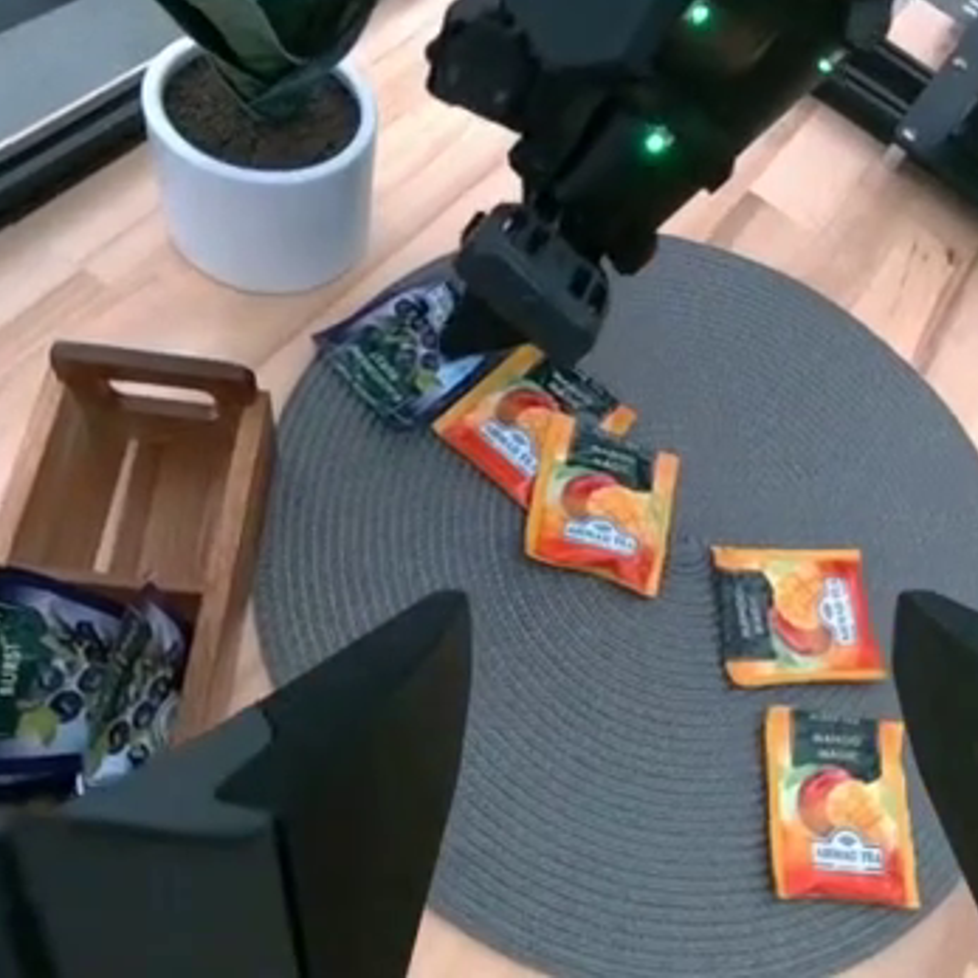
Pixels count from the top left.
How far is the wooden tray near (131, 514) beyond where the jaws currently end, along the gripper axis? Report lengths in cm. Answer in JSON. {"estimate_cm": 23.5}
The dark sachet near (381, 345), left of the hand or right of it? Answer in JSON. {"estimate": "left"}
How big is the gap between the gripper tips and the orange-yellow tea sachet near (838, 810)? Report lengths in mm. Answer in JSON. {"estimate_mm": 308}
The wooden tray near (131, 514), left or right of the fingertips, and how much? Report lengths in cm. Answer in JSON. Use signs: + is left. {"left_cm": 19.8}
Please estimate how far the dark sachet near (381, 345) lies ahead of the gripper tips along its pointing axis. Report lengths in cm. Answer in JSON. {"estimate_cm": 32.6}
